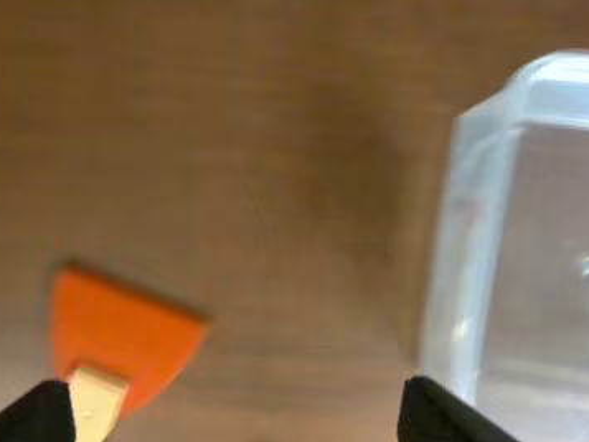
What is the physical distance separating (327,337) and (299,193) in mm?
89

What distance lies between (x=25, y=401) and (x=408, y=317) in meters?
0.275

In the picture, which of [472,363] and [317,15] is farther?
[472,363]

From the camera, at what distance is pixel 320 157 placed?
0.319 metres

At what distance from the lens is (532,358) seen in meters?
0.333

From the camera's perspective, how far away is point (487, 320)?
33.1 centimetres

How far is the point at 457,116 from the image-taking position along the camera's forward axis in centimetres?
31.9

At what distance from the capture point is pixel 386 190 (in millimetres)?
322

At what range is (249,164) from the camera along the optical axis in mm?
319

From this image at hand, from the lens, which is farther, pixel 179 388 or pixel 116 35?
pixel 179 388

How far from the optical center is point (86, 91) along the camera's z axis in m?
0.312

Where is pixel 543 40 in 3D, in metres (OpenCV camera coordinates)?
(0.140, -0.103, 0.317)

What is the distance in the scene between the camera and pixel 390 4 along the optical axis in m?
0.313

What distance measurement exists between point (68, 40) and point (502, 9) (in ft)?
0.832

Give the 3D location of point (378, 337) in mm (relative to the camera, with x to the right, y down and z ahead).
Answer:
(49, 70, 330)

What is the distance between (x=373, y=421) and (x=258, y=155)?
17.7cm

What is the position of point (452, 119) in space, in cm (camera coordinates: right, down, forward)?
(9.0, -5.9, 31.9)

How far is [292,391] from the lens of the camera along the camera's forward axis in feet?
1.089

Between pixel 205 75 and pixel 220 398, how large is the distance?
0.649 feet

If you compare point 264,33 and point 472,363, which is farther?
point 472,363

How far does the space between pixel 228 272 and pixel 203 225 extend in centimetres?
3.3
